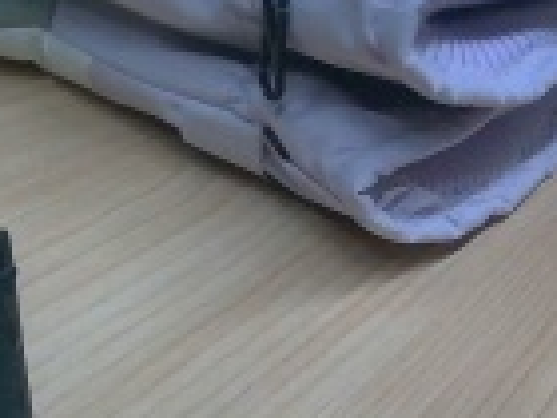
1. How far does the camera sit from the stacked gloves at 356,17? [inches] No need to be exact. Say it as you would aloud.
Seven inches.
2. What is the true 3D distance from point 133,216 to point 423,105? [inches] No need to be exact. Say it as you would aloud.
Three inches.
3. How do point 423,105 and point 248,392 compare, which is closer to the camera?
Point 248,392.
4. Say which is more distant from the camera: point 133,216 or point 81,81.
Point 81,81.
